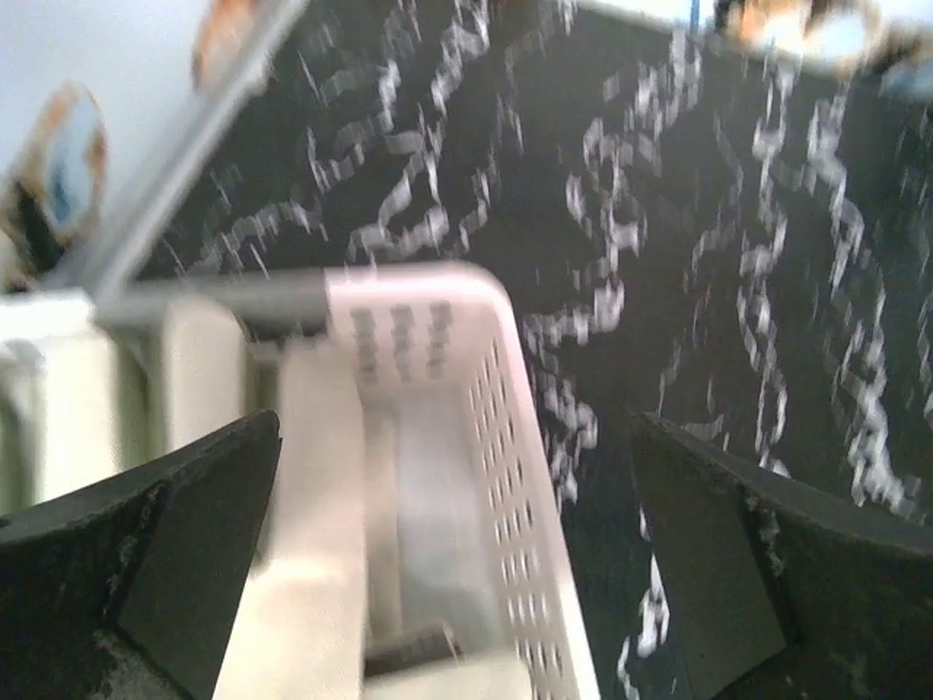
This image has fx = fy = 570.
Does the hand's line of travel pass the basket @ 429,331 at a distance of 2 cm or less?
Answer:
No
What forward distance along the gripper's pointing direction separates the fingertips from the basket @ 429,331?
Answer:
0.073 m along the approach axis.
